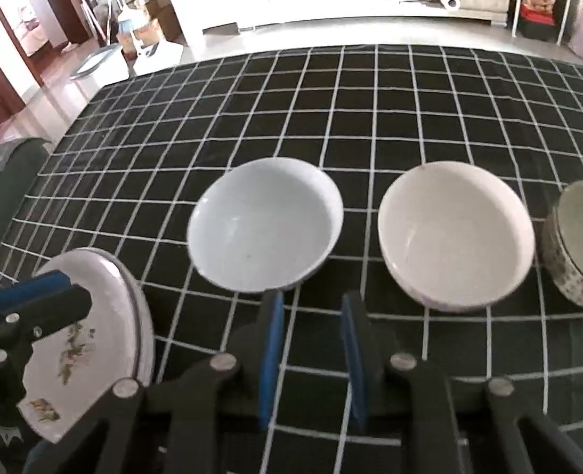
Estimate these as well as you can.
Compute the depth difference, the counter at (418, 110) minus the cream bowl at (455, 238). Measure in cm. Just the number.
11.1
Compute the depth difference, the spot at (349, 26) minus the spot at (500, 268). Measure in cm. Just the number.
112.9
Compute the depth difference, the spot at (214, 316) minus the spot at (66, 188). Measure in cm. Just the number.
-14.0
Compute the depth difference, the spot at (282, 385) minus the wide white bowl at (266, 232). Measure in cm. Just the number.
-4.7
